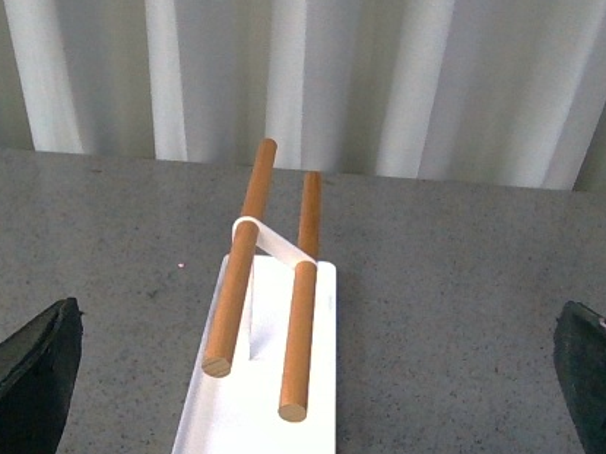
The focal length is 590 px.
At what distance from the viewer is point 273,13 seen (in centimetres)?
62.2

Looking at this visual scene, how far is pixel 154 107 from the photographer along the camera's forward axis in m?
0.687

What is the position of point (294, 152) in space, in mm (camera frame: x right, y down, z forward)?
(-11, -91, 712)

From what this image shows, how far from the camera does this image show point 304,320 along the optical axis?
34.6cm

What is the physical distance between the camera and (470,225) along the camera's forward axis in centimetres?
65.3

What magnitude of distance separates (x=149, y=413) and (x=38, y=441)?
34.9cm

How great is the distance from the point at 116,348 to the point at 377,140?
0.414 metres

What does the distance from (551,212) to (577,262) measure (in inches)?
3.77

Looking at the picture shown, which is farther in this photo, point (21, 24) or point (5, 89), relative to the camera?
point (5, 89)

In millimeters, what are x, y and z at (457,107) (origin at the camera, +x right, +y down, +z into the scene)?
(177, -138, 679)

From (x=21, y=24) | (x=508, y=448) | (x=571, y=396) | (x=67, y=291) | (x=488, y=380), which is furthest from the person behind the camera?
(x=21, y=24)

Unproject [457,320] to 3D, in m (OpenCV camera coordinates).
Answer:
(0.133, 0.080, 0.520)

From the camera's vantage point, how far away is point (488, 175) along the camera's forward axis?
0.763 m

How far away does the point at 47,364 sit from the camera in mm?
83

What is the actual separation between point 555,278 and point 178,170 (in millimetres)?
433

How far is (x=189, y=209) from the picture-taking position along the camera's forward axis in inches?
25.08

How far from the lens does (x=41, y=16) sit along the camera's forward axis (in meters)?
0.608

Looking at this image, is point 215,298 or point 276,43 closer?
point 215,298

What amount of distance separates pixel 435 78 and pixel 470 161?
0.148 meters

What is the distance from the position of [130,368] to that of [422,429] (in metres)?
0.219

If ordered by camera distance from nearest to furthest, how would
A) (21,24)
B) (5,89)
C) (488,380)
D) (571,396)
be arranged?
(571,396) → (488,380) → (21,24) → (5,89)

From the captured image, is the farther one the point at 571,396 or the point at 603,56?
the point at 603,56

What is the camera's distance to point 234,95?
703 millimetres
